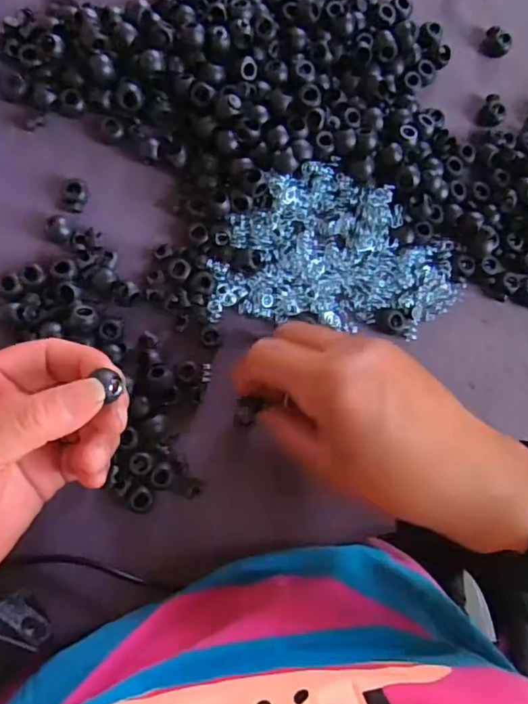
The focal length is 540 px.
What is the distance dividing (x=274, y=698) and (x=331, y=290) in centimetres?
21.5

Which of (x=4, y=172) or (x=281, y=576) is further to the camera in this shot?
(x=4, y=172)

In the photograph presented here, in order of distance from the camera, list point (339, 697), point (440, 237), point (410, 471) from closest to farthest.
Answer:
1. point (339, 697)
2. point (410, 471)
3. point (440, 237)

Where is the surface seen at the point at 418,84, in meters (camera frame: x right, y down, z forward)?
(0.100, -0.172, 0.347)

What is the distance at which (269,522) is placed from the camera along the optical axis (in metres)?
0.312

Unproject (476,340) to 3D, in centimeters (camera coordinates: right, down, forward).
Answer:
(13.9, -0.8, 35.2)

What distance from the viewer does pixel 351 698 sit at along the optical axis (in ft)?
0.619

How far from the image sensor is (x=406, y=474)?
8.96 inches

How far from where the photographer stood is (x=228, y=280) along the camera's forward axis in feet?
1.045

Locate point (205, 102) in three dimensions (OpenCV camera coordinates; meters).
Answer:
(-0.034, -0.144, 0.313)

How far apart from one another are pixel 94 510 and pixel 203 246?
162 mm

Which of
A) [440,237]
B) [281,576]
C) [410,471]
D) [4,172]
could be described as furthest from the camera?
[440,237]

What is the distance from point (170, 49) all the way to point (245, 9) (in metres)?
0.052

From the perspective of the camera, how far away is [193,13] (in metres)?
0.322

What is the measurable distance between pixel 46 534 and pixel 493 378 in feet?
0.940

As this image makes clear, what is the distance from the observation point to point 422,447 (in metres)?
0.228

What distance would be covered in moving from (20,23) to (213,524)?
312 millimetres

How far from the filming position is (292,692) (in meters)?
0.189

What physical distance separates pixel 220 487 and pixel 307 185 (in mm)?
186

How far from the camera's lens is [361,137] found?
1.056ft

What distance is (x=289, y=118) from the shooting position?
0.315 m

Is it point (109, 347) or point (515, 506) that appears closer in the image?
point (515, 506)

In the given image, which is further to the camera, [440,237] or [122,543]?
[440,237]
